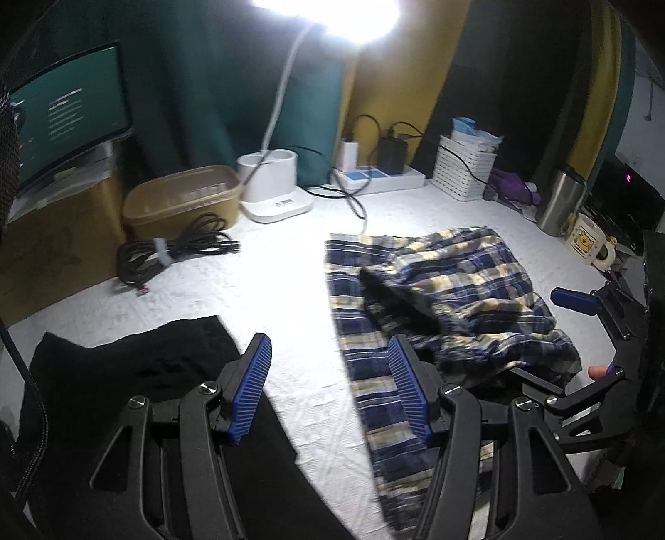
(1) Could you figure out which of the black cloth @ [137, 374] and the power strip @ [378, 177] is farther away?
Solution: The power strip.
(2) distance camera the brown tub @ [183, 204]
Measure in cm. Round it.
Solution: 25 cm.
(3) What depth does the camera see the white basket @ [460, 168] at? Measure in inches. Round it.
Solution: 17 in.
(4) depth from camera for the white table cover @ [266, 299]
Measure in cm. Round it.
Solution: 24 cm.
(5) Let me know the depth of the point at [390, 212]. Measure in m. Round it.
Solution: 0.39 m.
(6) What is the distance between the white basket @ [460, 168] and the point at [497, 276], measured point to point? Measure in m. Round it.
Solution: 0.30 m.
